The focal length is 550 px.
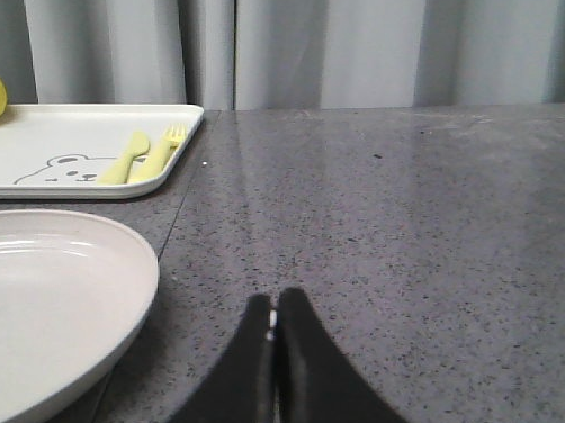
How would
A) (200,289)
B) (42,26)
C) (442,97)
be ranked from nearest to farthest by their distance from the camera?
(200,289) < (42,26) < (442,97)

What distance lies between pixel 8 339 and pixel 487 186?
364 mm

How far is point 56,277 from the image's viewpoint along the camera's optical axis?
1.088 feet

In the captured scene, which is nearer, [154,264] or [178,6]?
[154,264]

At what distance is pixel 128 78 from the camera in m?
0.705

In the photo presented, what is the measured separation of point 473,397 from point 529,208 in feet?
0.720

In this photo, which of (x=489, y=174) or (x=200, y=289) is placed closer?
(x=200, y=289)

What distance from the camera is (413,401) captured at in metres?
0.242

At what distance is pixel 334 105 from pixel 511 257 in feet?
1.378

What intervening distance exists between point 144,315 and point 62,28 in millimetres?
554

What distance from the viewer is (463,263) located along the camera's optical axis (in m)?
0.345

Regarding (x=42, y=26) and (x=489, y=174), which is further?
(x=42, y=26)

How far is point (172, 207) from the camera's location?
425 mm

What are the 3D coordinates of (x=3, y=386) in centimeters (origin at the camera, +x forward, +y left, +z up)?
(25.1, 12.4, -7.8)

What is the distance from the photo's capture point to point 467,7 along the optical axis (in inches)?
26.96

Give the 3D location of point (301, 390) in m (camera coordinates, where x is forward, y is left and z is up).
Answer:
(0.078, -0.003, -0.025)

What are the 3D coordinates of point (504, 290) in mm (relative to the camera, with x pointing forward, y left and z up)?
(317, -124, -44)

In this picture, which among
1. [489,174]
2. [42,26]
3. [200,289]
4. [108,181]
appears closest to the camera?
[200,289]

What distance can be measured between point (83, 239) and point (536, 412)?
0.258m

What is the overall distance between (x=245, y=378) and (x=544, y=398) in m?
0.206

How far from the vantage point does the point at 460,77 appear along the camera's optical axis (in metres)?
0.726

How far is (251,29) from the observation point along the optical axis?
2.171ft

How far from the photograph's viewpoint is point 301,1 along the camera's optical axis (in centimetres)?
67.0
